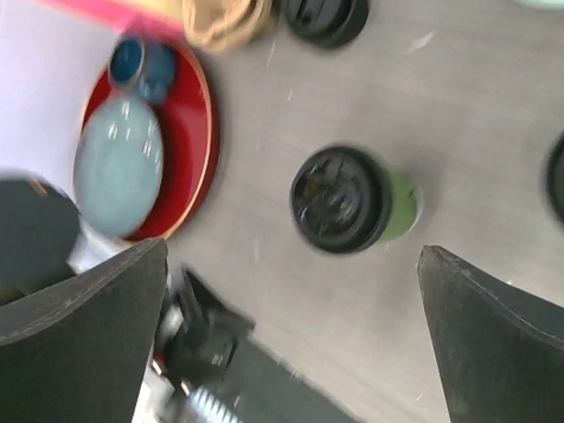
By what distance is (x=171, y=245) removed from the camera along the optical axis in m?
0.654

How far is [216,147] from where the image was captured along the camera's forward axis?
0.588 m

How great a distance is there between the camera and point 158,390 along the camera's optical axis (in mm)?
231

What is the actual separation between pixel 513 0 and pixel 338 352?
1.224 ft

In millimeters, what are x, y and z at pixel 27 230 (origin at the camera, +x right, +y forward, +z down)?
(-116, 215, 9)

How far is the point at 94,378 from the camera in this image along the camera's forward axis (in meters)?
0.102

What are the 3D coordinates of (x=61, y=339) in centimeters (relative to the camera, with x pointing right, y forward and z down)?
(-4.1, 8.8, 2.4)

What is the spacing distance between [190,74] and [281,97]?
156 mm

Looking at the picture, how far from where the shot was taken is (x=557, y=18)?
14.47 inches

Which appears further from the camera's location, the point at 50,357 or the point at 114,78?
the point at 114,78

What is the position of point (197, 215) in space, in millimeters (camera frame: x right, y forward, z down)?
(-112, 623, 4)

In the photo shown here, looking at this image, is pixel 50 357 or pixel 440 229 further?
pixel 440 229

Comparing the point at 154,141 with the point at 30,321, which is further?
the point at 154,141

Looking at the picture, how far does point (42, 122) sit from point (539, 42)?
66.6 centimetres

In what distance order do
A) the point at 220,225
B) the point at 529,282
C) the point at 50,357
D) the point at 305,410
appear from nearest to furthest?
the point at 50,357, the point at 529,282, the point at 305,410, the point at 220,225

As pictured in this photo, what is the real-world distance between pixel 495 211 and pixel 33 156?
2.155 feet

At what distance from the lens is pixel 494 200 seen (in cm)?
39.6

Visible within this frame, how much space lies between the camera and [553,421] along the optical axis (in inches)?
2.80

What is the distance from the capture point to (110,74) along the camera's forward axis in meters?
0.637

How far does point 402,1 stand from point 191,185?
34.2 cm

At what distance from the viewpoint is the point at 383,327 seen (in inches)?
17.97

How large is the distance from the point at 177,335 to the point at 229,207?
32.9 cm

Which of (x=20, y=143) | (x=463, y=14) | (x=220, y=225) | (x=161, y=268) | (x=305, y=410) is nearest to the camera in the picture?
(x=161, y=268)
